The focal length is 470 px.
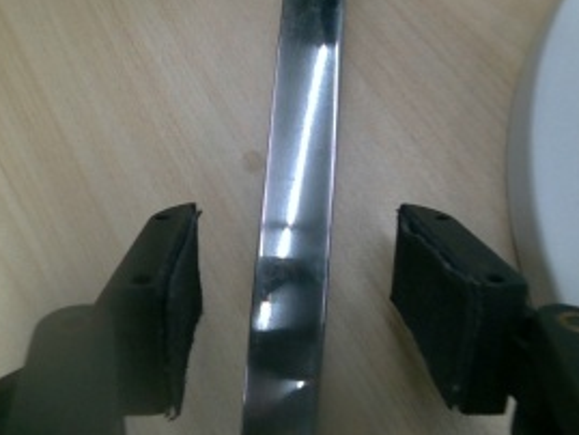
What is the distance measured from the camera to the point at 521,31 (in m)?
0.133

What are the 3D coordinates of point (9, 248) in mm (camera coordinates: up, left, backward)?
(-9, 78, -125)

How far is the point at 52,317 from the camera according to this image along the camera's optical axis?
0.211ft

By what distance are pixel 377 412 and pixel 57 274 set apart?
0.090 m

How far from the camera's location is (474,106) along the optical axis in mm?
129

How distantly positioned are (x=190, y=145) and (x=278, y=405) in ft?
0.236

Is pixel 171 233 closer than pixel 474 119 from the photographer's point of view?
Yes

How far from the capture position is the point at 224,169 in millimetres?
128

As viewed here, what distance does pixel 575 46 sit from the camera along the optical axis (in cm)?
11.9

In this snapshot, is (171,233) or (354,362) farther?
(354,362)

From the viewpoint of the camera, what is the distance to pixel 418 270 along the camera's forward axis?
0.086 metres

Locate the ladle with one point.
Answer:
[295, 201]

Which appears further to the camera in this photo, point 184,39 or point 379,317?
point 184,39

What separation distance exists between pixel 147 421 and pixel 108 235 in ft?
0.160

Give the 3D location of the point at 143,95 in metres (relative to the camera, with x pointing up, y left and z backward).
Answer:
(0.036, 0.043, -0.134)

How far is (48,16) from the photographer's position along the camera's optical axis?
14.3cm

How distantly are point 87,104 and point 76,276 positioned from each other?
0.051 metres

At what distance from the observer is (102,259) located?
0.123m
